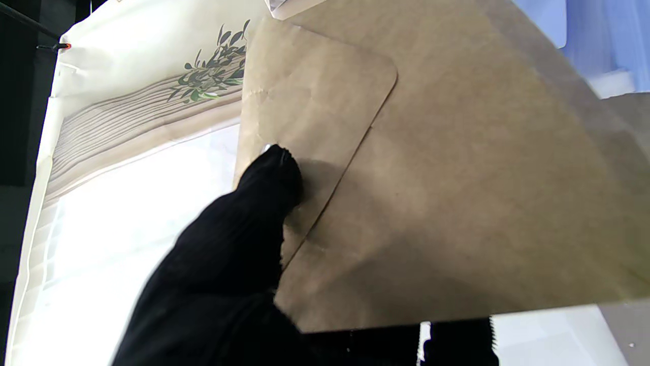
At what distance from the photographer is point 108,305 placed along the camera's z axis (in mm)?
546

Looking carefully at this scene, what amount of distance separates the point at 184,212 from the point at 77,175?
16.78 inches

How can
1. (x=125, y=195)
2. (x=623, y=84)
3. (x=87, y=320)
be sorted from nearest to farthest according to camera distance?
(x=623, y=84) < (x=87, y=320) < (x=125, y=195)

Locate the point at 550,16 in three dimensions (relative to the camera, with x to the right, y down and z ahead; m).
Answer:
(0.190, -0.139, 0.219)

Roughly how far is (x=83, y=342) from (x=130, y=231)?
0.225 m

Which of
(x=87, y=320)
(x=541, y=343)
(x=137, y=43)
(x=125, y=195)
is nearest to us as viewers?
(x=541, y=343)

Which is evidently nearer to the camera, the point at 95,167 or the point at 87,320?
the point at 87,320

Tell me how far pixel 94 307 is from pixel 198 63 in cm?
68.8

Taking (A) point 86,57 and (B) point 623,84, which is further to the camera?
(A) point 86,57

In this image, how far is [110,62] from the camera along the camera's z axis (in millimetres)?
972

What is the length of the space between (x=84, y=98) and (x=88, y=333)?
783 mm

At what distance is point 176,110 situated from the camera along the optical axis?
0.742 metres

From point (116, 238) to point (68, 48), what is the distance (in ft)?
3.298

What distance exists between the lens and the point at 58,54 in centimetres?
112.8

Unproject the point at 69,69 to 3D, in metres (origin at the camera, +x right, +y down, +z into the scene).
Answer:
(-0.946, -0.457, 1.052)

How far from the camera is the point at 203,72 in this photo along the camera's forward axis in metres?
0.805

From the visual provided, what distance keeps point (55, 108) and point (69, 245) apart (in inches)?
24.95

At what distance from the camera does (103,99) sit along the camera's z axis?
88.3 cm

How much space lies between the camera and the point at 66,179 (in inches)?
29.83

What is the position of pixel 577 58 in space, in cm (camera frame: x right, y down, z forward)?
(20.2, -10.0, 20.9)

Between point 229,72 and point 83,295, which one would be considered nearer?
point 83,295

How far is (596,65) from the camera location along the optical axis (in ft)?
0.680

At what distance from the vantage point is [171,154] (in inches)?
26.21
